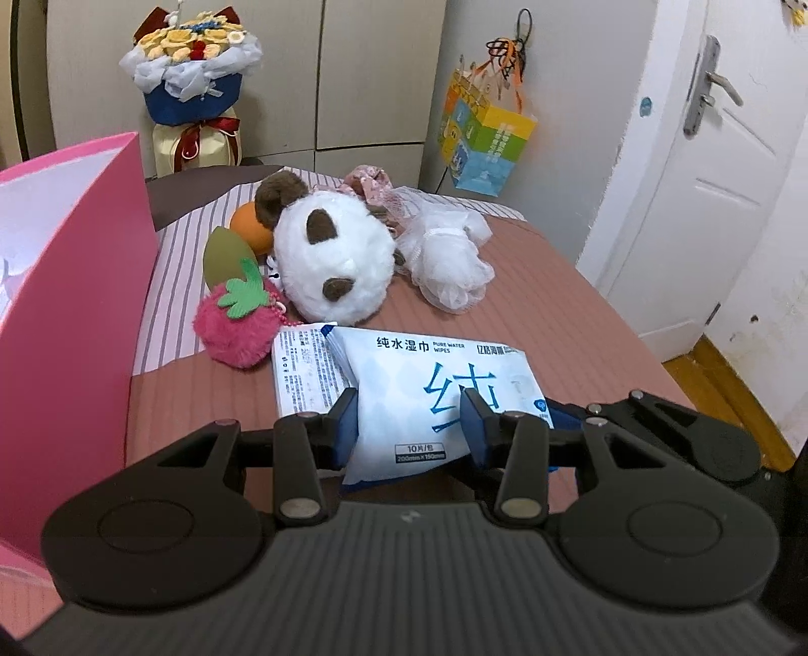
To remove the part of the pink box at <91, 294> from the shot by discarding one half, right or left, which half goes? left
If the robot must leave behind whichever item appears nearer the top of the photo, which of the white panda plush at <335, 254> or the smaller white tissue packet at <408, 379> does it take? the smaller white tissue packet
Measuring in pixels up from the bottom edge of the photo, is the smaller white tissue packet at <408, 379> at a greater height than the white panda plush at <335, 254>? no
